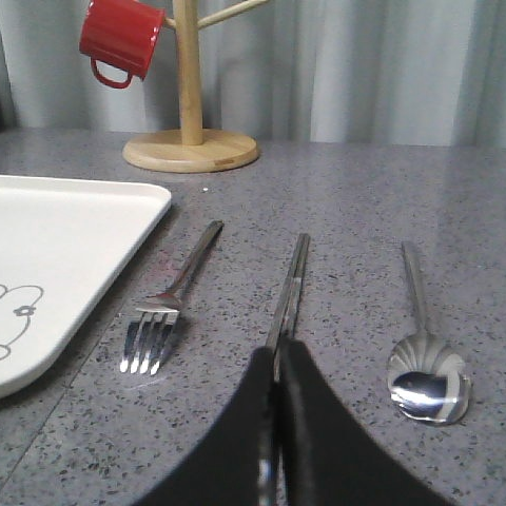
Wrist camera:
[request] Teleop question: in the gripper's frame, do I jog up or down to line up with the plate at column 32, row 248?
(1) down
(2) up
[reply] 1
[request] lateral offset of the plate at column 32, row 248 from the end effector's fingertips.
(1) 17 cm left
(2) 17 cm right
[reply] 1
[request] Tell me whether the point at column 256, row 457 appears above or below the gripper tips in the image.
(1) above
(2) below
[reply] 2
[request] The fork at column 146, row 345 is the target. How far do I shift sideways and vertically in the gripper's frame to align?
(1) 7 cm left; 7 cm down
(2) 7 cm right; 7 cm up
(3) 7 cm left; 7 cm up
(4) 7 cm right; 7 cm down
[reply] 1
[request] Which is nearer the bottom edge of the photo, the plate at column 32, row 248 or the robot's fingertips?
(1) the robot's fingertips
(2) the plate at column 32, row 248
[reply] 1
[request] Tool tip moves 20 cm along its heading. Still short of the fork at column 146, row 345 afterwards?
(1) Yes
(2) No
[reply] 2
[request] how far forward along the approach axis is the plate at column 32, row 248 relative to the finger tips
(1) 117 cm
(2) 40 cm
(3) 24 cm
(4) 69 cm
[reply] 3
